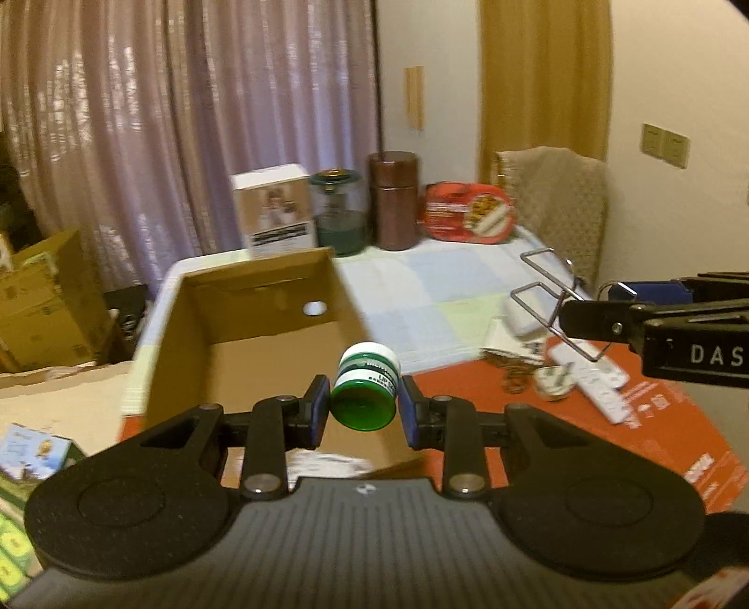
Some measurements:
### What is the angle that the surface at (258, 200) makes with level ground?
Around 89°.

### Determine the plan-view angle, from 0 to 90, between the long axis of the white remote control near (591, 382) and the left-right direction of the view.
Around 68°.

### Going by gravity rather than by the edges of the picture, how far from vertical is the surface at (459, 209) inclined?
Around 16°.

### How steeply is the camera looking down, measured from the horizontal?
Around 36°.

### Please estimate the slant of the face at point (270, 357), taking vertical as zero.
Around 89°.

